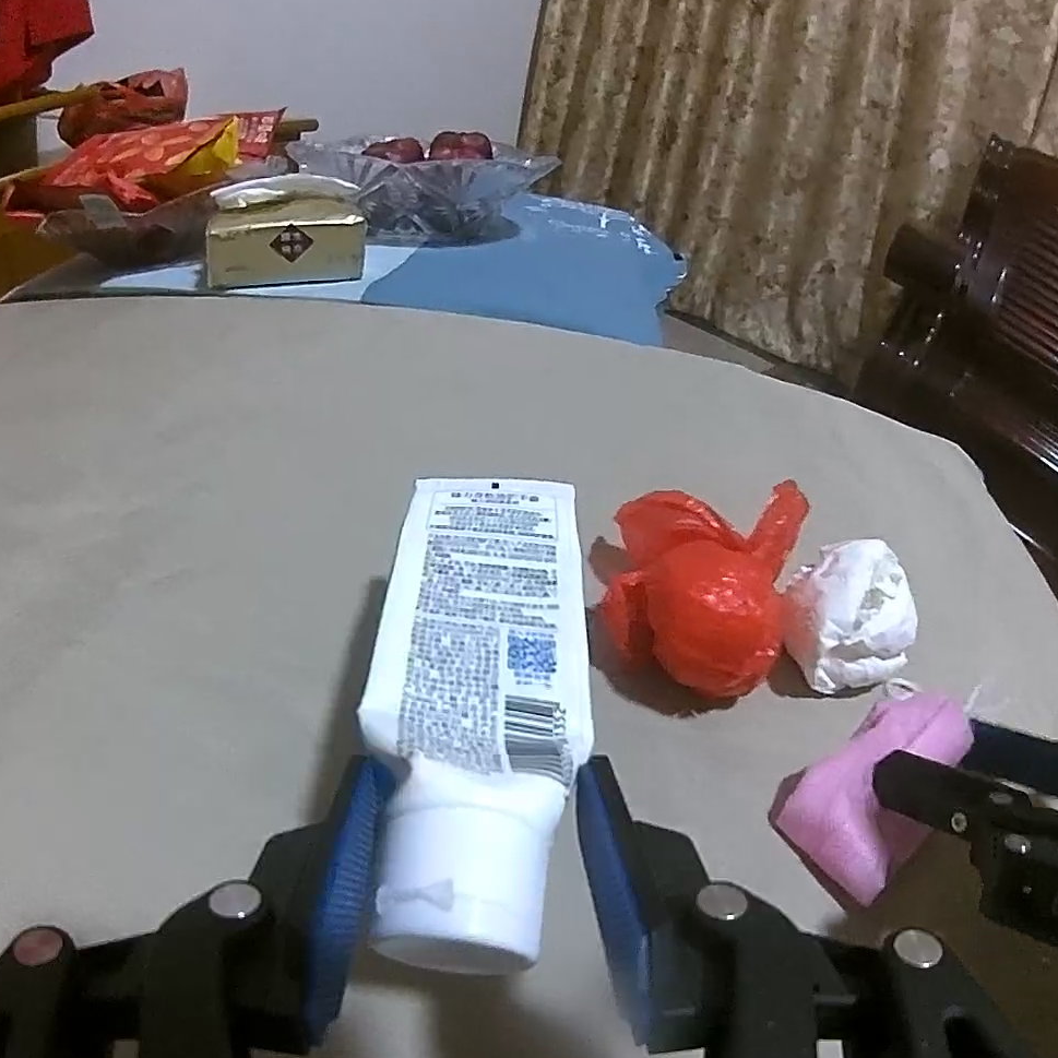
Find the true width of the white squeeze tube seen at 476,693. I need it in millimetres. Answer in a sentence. In reality, the white squeeze tube seen at 476,693 is 45 mm wide.
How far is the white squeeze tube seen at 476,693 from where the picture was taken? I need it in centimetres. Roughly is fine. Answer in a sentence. The distance from the camera to the white squeeze tube seen at 476,693 is 13 cm.
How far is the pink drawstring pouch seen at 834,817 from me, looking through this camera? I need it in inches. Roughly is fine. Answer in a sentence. In this image, the depth of the pink drawstring pouch seen at 834,817 is roughly 7 in.
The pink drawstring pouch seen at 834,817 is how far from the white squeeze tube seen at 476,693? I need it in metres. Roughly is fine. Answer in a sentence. The segment joining the white squeeze tube seen at 476,693 and the pink drawstring pouch seen at 834,817 has a length of 0.11 m.
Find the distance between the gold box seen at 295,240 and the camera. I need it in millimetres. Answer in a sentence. The gold box seen at 295,240 is at a depth of 421 mm.
